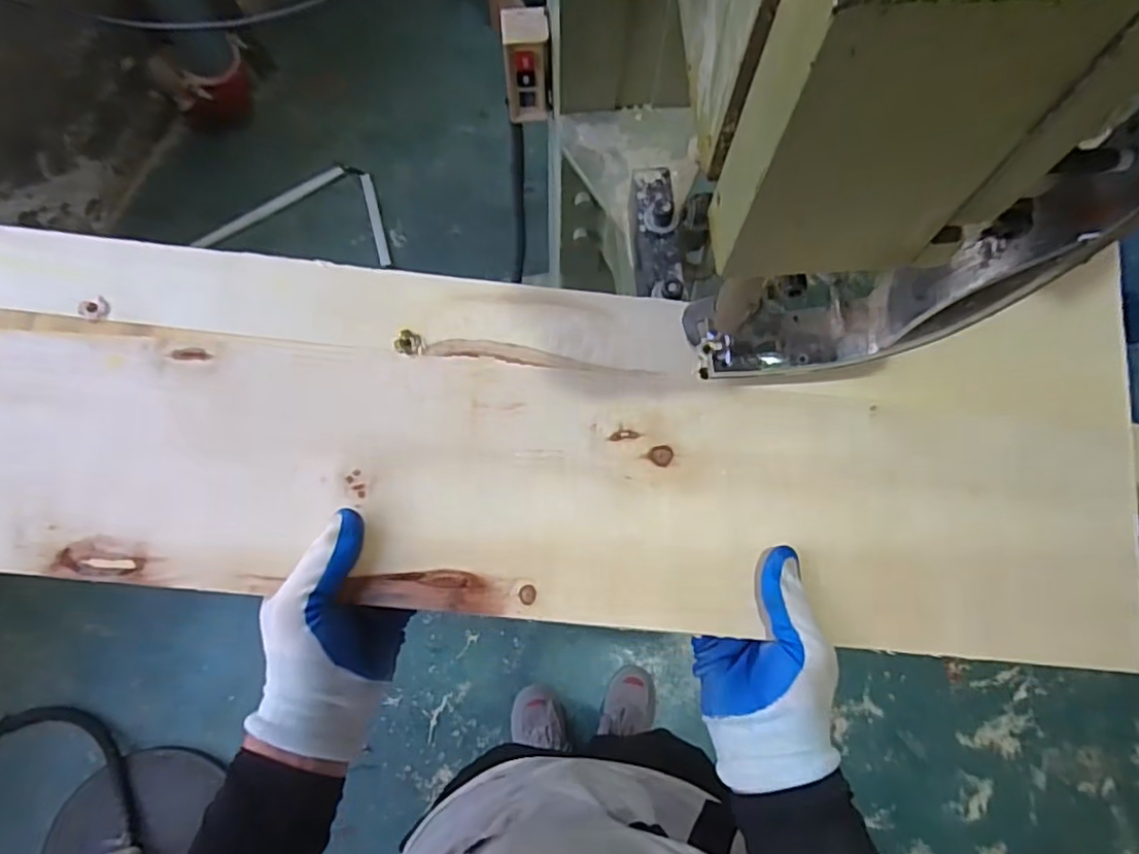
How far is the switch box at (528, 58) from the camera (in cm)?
74.4
